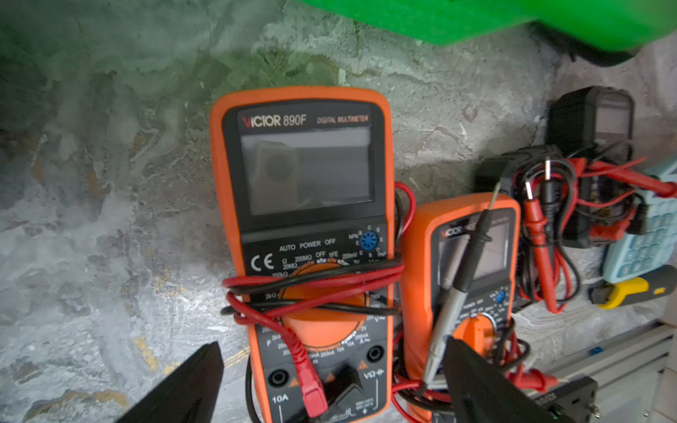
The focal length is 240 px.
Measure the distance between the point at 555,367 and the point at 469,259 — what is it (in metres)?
0.270

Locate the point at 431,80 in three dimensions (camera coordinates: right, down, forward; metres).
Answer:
(0.068, -0.086, 0.161)

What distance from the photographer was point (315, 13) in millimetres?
132

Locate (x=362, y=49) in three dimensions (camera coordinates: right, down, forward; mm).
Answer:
(18, -94, 143)

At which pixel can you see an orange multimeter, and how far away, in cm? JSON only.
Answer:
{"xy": [303, 219], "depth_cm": 10.7}

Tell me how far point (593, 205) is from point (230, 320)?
0.272 meters

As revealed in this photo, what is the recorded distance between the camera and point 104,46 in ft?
0.349

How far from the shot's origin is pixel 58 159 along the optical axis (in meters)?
0.108

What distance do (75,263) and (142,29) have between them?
10.9 cm

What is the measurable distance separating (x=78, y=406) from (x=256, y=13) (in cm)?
21.7

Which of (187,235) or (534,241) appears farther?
(534,241)

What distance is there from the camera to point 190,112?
0.121m

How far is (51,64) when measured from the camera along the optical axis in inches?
4.01

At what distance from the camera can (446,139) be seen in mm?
173

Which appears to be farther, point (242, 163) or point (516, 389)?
point (242, 163)

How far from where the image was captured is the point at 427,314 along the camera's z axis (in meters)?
0.143

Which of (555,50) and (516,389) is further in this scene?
(555,50)

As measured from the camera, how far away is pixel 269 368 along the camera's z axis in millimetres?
116
